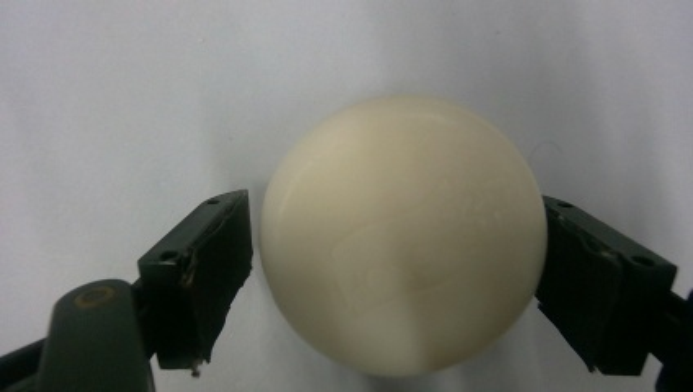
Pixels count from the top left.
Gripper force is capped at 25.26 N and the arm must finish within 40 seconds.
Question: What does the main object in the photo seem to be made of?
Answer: Soap

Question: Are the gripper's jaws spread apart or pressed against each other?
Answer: The jaws are spread apart.

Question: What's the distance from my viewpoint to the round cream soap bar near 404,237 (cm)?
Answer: ~7.6 centimetres

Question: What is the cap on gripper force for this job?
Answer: 25.26 N

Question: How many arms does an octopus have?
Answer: An octopus has eight arms.

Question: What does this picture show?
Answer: A round, cream-coloured bar of soap with faint embossed marks sits between two black gripper jaws over a plain whitish surface.

